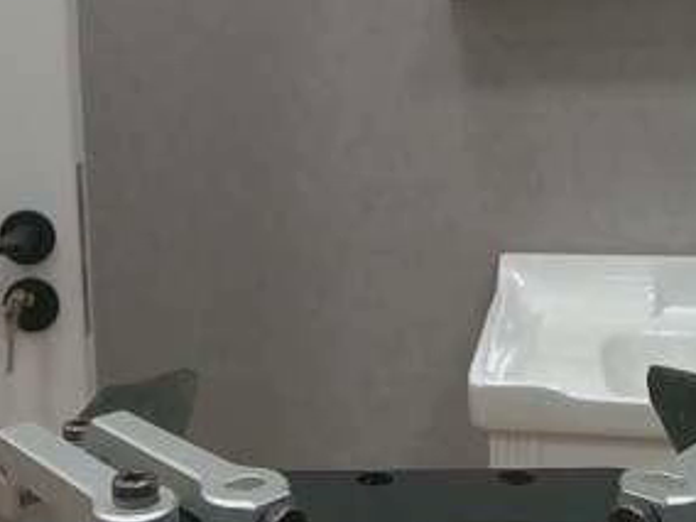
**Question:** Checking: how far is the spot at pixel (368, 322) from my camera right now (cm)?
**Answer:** approximately 137.2 cm

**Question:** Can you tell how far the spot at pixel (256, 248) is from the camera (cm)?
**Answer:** approximately 137.4 cm

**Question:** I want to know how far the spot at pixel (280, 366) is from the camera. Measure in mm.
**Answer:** approximately 1413 mm

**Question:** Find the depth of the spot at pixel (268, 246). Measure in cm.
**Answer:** approximately 137.0 cm

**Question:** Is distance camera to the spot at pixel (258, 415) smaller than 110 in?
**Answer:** yep

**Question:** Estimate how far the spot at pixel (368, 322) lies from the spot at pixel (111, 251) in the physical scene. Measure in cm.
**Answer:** approximately 37.6 cm

